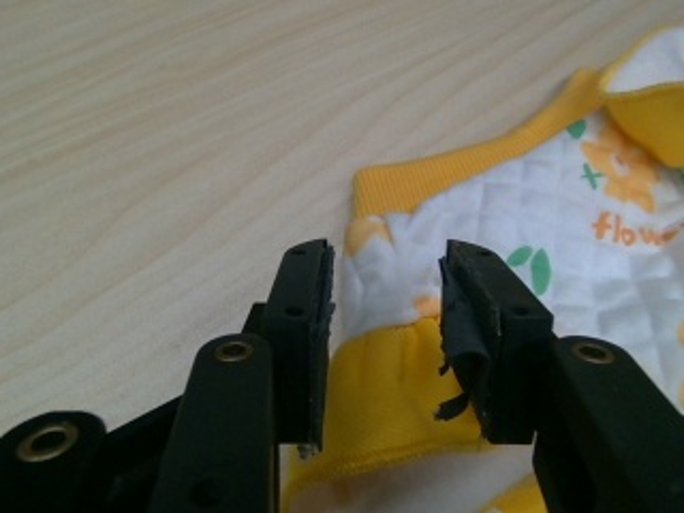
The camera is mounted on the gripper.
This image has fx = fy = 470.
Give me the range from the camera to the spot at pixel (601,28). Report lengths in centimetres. 19.8 centimetres
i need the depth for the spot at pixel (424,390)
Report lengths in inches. 3.6 inches
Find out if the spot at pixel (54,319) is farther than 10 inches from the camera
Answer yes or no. No
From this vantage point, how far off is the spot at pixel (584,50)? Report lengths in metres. 0.193 metres
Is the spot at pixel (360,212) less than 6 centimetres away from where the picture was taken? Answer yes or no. No
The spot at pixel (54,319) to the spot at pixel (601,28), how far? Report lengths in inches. 9.4 inches
